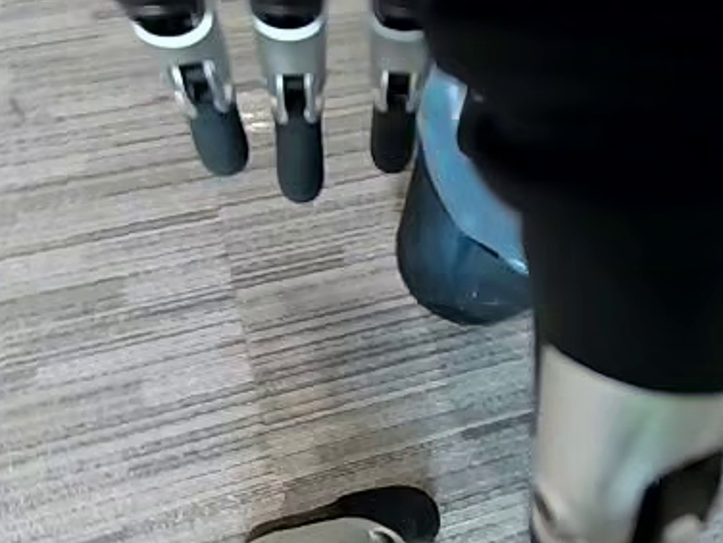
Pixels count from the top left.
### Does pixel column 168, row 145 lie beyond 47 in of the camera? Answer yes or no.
no

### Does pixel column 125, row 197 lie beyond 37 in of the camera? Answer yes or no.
no

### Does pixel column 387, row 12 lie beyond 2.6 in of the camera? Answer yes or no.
yes

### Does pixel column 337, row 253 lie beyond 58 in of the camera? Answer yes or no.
no

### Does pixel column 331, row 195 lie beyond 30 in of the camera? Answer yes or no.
no

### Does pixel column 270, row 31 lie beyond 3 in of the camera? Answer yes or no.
yes

